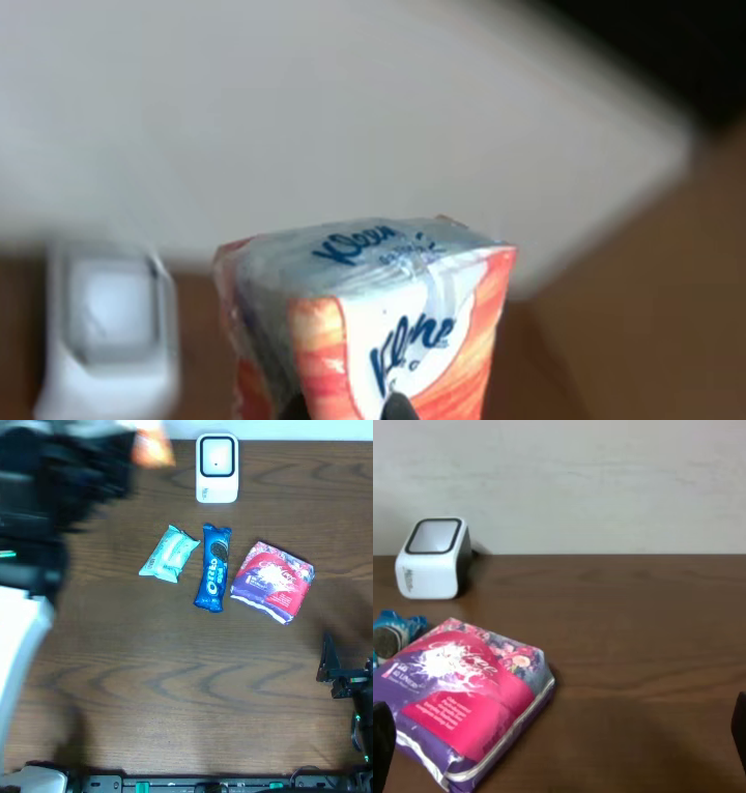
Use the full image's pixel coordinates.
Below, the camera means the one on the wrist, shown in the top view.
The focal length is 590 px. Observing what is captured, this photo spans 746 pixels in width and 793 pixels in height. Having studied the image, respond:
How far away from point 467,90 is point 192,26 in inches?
10.61

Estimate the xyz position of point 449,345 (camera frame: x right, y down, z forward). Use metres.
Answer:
(0.013, 0.023, 0.100)

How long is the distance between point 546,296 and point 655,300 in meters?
0.17

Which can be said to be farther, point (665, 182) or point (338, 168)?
point (665, 182)

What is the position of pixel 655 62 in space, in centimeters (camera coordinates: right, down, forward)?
(30.1, -15.9, 64.3)

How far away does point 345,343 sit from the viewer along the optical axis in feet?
0.27

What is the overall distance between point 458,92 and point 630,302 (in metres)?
0.52

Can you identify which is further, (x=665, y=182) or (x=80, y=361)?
(x=665, y=182)

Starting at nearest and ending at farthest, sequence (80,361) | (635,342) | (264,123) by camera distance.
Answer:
(80,361), (264,123), (635,342)

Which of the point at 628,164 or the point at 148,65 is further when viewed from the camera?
the point at 628,164

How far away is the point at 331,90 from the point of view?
483mm

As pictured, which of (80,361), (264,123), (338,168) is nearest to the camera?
(80,361)

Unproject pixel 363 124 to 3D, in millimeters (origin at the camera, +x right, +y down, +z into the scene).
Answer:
(-9, -78, 536)

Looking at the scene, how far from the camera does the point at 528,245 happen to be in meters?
0.93

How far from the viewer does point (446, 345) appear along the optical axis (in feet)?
0.33

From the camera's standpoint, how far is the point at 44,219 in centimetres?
46.8

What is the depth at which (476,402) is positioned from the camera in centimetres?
11.1

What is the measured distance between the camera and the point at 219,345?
55.4 cm

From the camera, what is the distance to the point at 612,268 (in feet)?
3.02

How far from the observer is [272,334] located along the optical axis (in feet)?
0.29

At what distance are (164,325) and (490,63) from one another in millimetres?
361

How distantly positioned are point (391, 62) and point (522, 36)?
129 millimetres

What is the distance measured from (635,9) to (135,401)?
0.55 meters
